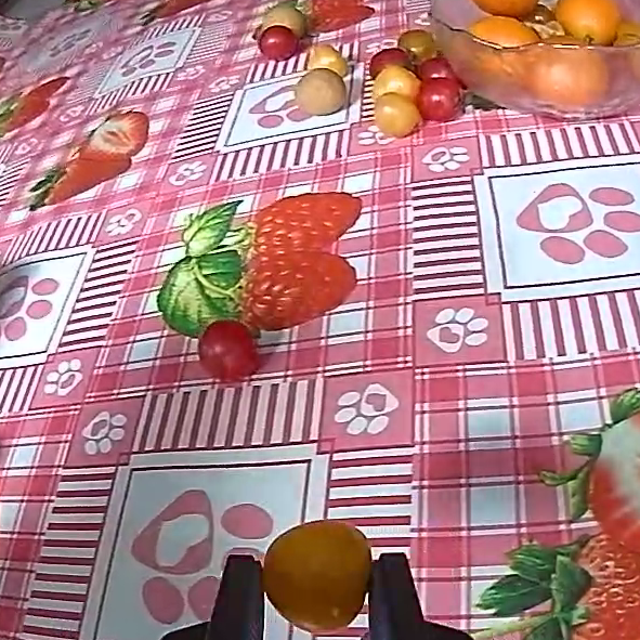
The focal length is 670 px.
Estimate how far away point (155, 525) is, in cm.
20.8
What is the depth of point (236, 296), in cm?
25.4
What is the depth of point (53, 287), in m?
0.301
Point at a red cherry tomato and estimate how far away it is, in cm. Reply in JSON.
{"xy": [229, 347], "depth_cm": 21.9}
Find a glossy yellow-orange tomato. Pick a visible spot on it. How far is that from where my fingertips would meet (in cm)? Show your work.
Where the fingertips would meet: at (316, 593), depth ≈ 12.9 cm
Glossy yellow-orange tomato: at (318, 566), depth ≈ 11.8 cm
Forward = object depth - fingertip depth = 11.8 - 12.9 = -1.1 cm
Right of the fingertips ≈ 0.0 cm
Down from the fingertips ≈ -0.8 cm
Total distance = sqrt(forward^2 + right^2 + down^2) = sqrt((-1.1)^2 + 0.0^2 + (-0.8)^2) = 1.4 cm
